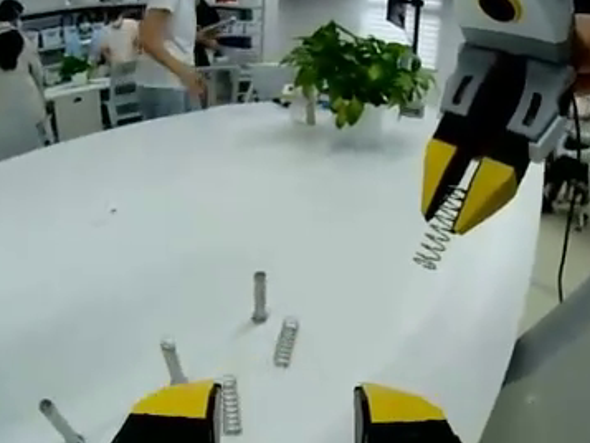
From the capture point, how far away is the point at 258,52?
6146mm

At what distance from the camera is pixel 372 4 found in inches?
209.96

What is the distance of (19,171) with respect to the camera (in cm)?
69.4

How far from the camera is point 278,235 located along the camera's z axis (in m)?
0.496

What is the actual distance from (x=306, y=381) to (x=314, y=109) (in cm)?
92.3

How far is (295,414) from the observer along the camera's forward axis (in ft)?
0.823

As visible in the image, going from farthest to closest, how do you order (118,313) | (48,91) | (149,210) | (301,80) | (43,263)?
(48,91), (301,80), (149,210), (43,263), (118,313)

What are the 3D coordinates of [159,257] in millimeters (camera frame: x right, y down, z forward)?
(-175, 46, 428)

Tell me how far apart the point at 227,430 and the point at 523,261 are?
1.590 feet

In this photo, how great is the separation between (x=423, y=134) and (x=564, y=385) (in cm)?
106.7

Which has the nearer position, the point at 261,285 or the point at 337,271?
the point at 261,285

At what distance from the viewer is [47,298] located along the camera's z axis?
1.090 ft

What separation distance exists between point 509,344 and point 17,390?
1.656 ft

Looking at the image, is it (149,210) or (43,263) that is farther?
(149,210)

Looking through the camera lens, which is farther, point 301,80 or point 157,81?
point 157,81

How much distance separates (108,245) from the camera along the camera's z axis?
0.442m

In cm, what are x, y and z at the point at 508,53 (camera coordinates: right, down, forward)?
(13.8, -11.0, 17.7)

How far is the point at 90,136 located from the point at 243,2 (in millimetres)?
6018

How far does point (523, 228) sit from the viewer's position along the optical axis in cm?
56.6

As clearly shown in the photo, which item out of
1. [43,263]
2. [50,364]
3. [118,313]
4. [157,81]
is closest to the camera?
[50,364]

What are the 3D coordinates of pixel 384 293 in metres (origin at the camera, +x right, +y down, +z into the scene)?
(0.105, 0.084, 0.395)

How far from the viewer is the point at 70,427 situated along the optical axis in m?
0.184

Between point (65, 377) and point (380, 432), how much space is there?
11.93 inches
